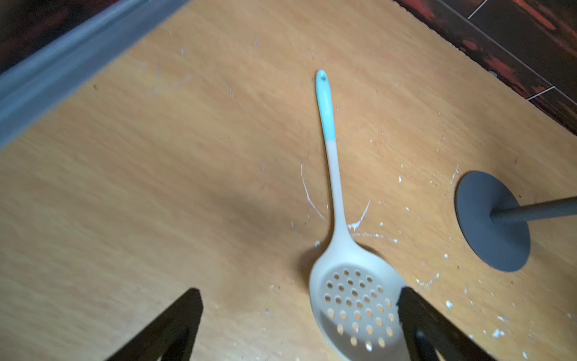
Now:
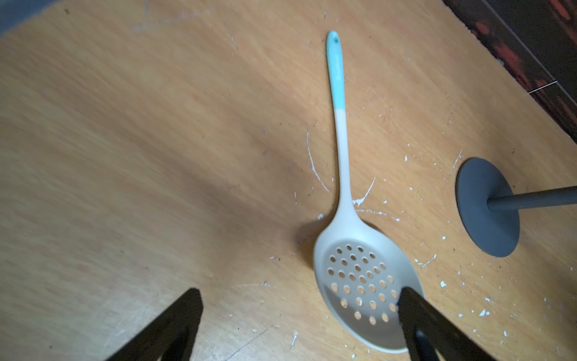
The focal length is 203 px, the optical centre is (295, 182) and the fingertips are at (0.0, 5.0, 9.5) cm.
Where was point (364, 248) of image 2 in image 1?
[361, 271]
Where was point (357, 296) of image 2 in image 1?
[353, 322]
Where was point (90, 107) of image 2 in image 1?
[112, 164]
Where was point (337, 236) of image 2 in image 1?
[333, 262]
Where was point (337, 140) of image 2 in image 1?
[329, 168]
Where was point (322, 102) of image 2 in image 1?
[313, 135]
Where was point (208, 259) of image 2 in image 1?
[213, 291]
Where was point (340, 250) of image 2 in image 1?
[337, 275]
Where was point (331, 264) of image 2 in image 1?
[327, 290]
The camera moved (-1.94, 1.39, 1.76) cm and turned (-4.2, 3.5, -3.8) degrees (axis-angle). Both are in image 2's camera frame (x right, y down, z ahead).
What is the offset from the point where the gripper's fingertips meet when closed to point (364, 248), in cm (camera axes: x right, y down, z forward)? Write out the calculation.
Same point in image 1: (361, 271)
Lens distortion: small
With the camera's turn undone = (361, 271) rotated by (4.2, -3.5, 3.8) degrees = (341, 256)
Parallax in x = 341 - 364 = -23 px
Pixels from centre = 341 - 295 = 46 px
Depth = (focal length * move right - pixels from centre * move ahead) / parallax = (203 * (-1.94) - 46 * 1.76) / (-23) = (-393.82 - 80.96) / (-23) = -474.78 / (-23) = 20.6 cm
Right of the camera ≈ 7.0 cm
Down from the camera ≈ 6.2 cm
From the fingertips = (right, down, depth) - fingertips = (7.0, 6.2, 20.6) - (0.0, 5.0, 9.5) = (7.0, 1.2, 11.1) cm
Is that point where the fingertips would close? no
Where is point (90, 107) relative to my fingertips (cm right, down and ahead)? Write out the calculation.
Same point in image 1: (112, 164)
Lens distortion: small, but non-square pixels can throw off triangulation
Depth by eye ≈ 15.9 cm
Right of the camera ≈ -16.2 cm
Down from the camera ≈ -5.5 cm
From the fingertips = (right, down, depth) - fingertips = (-16.2, -5.5, 15.9) - (0.0, 5.0, 9.5) = (-16.2, -10.5, 6.4) cm
Is that point where the fingertips would close? no
